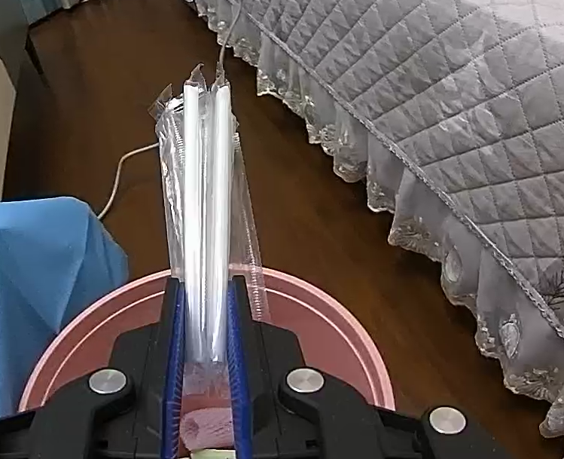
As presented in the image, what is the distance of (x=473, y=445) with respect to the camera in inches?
2.62

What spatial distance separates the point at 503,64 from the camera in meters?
0.325

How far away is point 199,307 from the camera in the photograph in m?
0.127

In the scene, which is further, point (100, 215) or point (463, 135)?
point (100, 215)

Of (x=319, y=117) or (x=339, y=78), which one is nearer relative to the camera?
(x=339, y=78)

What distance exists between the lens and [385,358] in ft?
1.903

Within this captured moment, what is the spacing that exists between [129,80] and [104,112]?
165mm

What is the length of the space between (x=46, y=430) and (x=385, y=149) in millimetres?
553

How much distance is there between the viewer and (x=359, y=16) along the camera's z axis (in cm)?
49.0

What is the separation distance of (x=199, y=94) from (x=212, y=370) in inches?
3.74

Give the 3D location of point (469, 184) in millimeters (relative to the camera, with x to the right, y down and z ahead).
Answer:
(188, -40, 433)

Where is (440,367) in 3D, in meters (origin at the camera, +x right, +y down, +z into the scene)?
(0.209, 0.179, 0.558)

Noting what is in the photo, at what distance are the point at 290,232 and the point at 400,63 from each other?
1.174 ft

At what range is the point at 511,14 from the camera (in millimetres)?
310

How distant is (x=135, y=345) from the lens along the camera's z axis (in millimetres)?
92

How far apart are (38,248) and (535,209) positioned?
454 millimetres

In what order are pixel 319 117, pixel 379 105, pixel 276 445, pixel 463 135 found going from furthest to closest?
pixel 319 117 > pixel 379 105 > pixel 463 135 > pixel 276 445

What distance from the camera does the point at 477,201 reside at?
1.412 ft

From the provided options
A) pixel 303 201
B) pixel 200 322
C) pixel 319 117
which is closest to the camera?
pixel 200 322

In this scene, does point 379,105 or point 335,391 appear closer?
point 335,391

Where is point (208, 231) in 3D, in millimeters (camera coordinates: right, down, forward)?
(-22, 1, 138)

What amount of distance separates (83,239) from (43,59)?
130.3 centimetres

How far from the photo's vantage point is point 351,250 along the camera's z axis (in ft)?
2.313
